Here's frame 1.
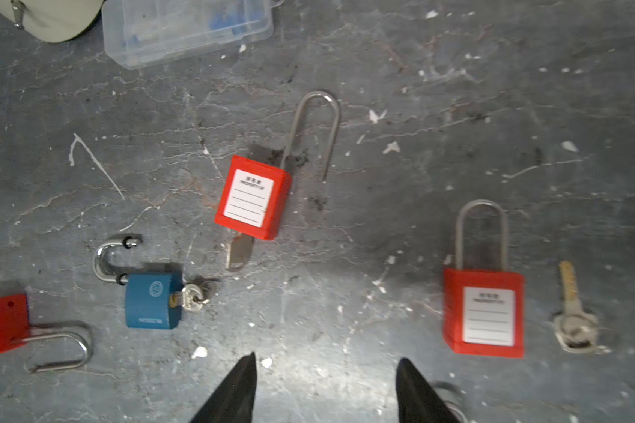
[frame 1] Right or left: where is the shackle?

right

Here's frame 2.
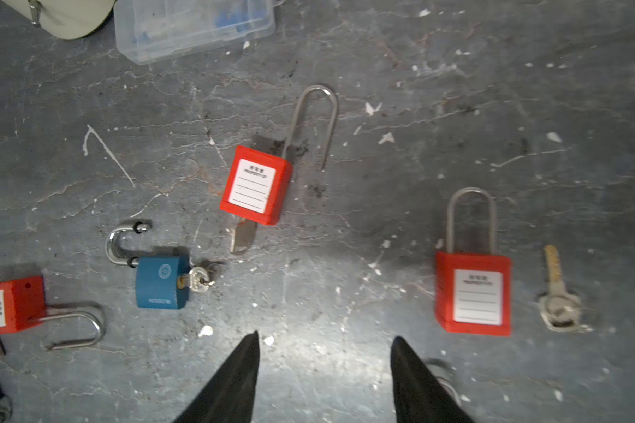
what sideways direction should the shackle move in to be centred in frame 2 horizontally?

left

